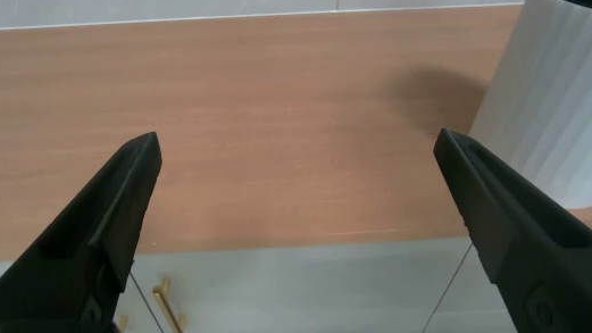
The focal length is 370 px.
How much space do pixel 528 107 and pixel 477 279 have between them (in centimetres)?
22.8

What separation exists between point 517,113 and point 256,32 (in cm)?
49.5

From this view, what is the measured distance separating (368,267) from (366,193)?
3.42 inches

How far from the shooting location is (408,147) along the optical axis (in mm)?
466

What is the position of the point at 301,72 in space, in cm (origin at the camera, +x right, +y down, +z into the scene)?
(0.9, -15.4, 60.3)

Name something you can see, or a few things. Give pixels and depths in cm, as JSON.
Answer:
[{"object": "holder", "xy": [576, 76], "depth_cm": 32.5}]

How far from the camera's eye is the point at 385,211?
38.9 cm

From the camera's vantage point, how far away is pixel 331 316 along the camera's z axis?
0.53 metres

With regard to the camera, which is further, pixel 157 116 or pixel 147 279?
pixel 157 116

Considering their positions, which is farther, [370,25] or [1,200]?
[370,25]

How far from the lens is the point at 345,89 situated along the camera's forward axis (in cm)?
56.5

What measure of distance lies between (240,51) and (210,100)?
0.17 m

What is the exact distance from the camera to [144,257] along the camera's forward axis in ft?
1.13

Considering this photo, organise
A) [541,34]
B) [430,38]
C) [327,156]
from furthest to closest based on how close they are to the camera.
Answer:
[430,38] > [327,156] > [541,34]

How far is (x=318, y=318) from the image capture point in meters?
0.53

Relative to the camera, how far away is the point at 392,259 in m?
0.42

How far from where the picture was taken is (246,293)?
435mm

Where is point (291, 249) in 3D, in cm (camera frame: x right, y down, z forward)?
(-0.5, 8.0, 36.4)
